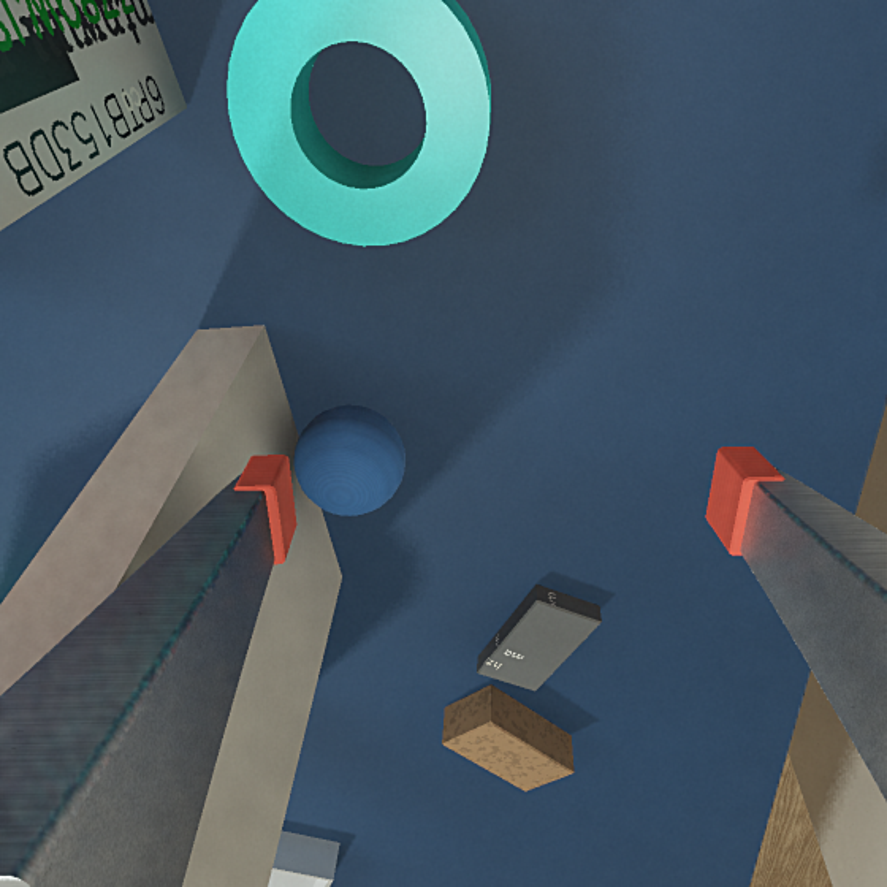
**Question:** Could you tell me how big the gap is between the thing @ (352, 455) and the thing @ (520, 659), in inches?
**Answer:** 3.4

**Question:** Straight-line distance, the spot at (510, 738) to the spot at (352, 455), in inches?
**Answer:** 7.4

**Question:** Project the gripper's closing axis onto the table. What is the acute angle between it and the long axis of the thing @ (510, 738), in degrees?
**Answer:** 45

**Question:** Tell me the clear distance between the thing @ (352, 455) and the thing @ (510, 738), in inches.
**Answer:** 5.6

